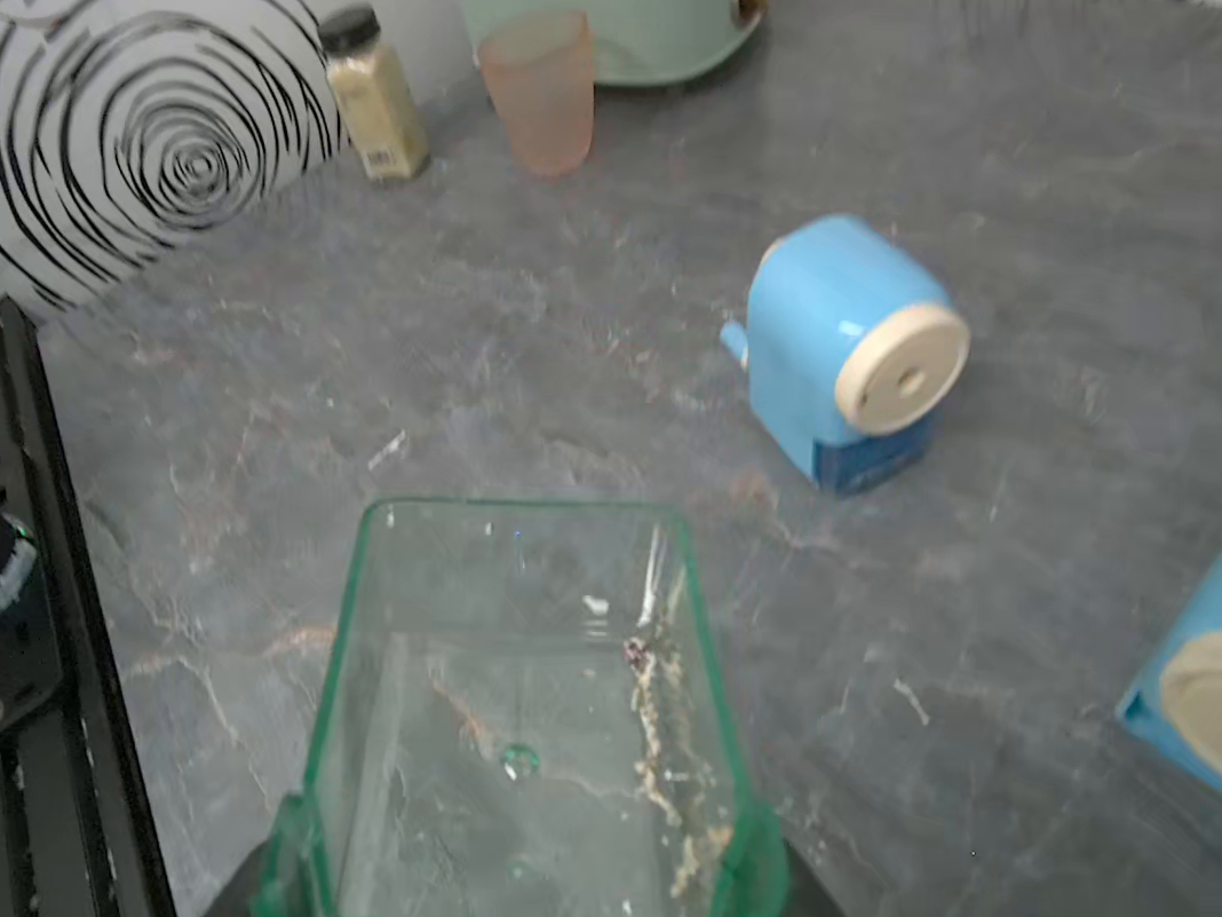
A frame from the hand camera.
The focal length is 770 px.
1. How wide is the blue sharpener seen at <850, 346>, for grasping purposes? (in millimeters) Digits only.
86
